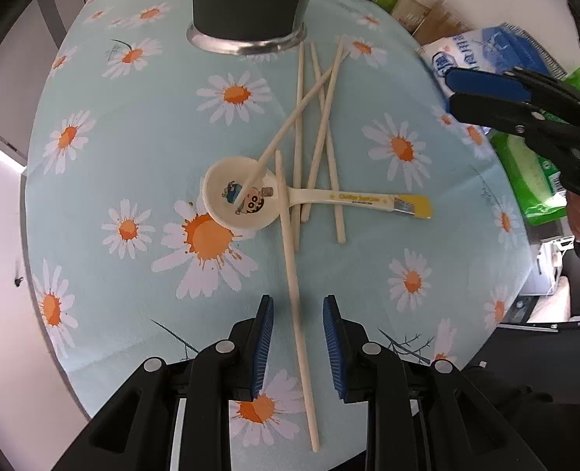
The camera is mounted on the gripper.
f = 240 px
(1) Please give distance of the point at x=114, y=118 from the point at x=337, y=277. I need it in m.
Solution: about 0.199m
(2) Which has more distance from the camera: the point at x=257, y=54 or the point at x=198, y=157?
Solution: the point at x=257, y=54
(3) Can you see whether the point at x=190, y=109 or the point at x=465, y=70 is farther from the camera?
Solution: the point at x=190, y=109
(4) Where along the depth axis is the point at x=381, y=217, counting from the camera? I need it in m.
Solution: about 0.151m
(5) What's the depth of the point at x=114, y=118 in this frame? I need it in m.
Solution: about 0.130m
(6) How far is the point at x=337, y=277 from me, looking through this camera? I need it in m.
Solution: about 0.138m
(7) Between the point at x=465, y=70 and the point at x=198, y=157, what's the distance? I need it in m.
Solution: about 0.176m
